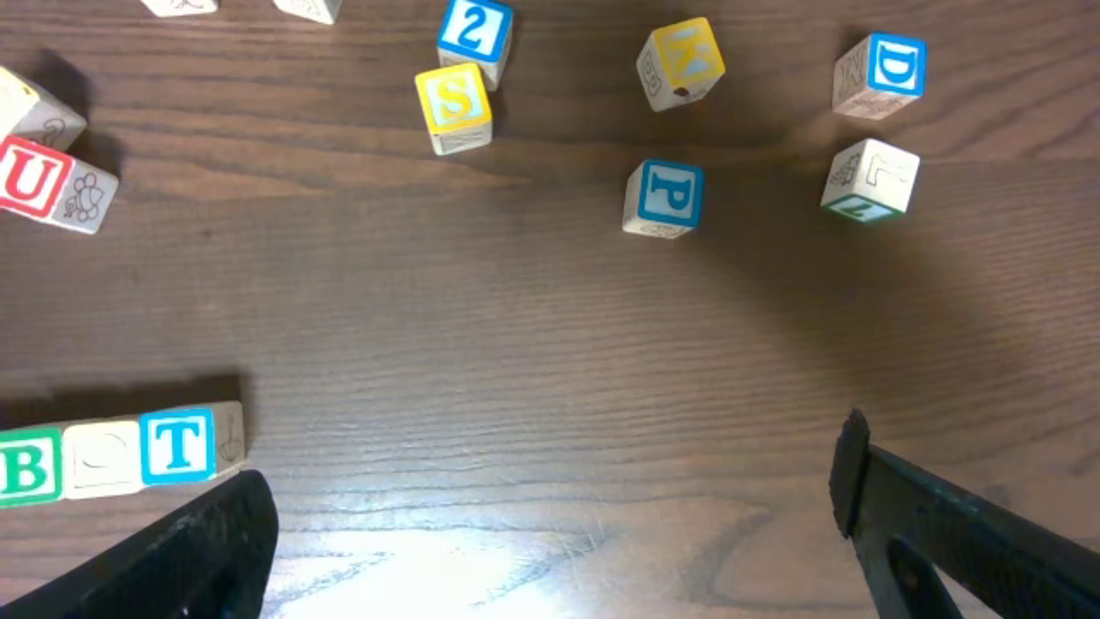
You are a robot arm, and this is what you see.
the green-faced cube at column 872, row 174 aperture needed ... 3.9 centimeters
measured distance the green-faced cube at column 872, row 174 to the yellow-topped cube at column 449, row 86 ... 21.0 centimeters
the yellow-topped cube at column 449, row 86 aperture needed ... 2.9 centimeters
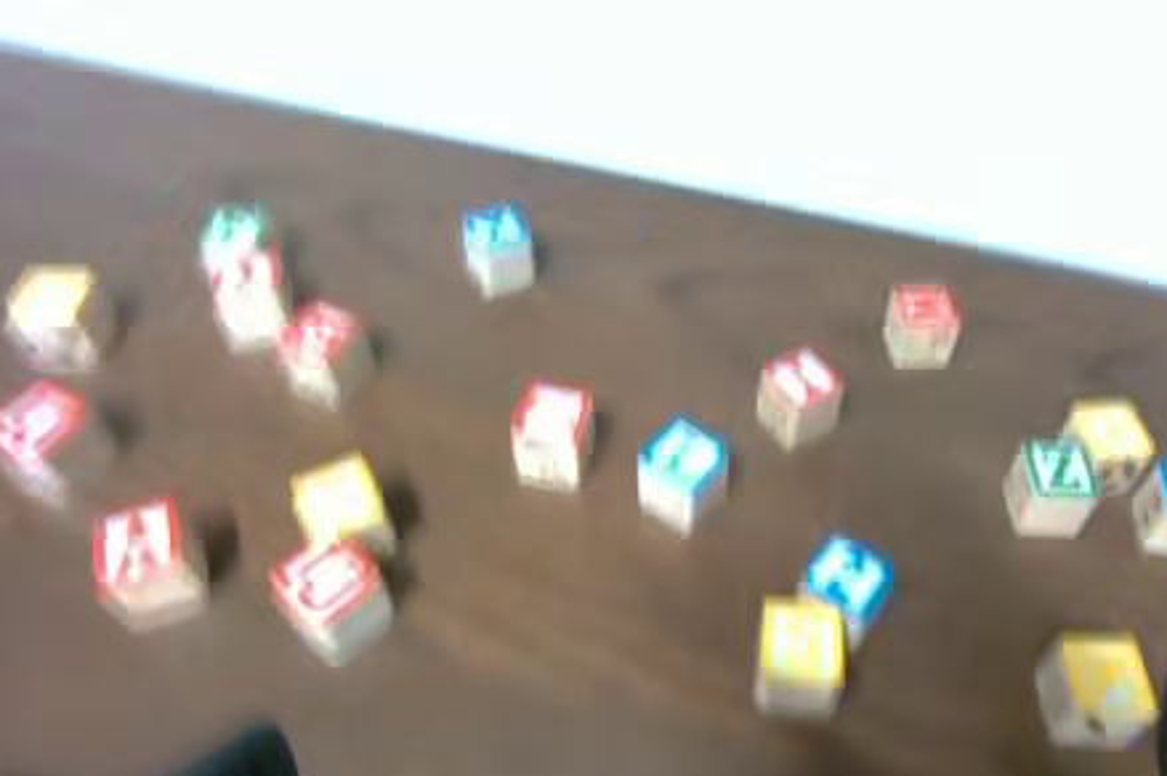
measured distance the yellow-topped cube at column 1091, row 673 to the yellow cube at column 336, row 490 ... 30.7 centimeters
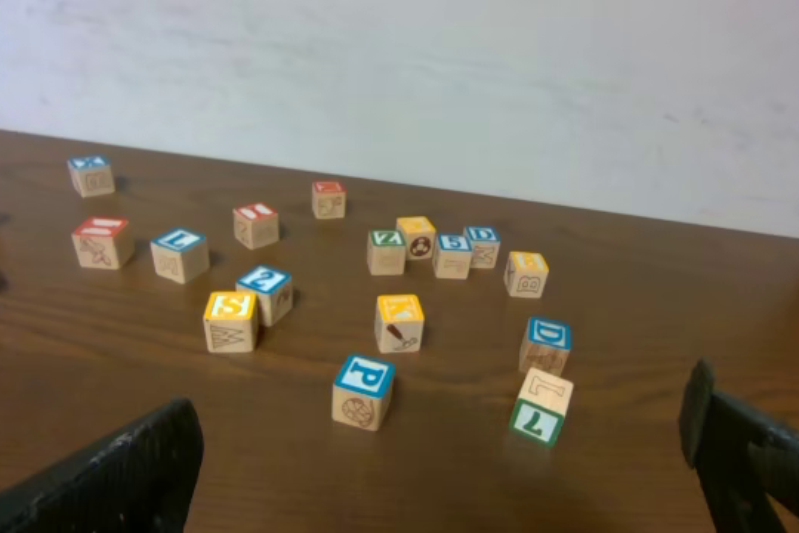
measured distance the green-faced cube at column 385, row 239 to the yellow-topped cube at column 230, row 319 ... 15.6 centimeters
